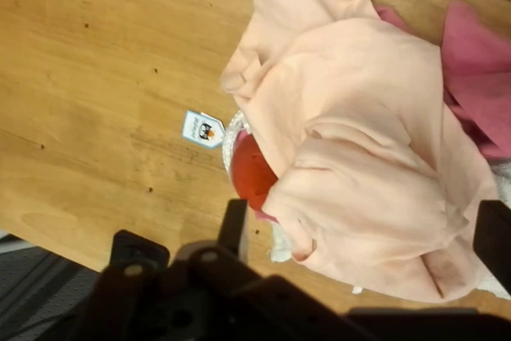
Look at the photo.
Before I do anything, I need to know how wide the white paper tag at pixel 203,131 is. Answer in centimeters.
3.4 centimeters
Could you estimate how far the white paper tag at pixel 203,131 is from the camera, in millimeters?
470 millimeters
